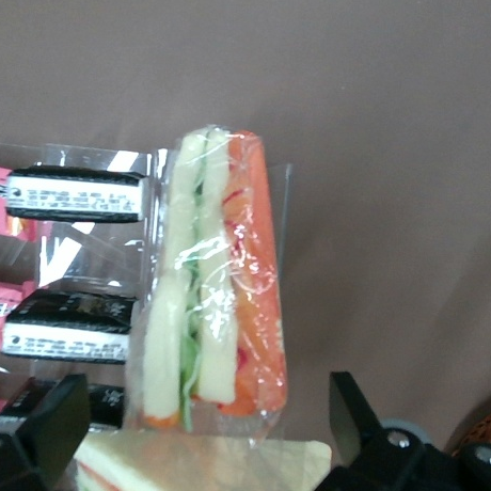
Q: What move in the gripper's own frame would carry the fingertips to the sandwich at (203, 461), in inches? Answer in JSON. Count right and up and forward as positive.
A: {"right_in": -0.3, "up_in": -2.7, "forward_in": 1.8}
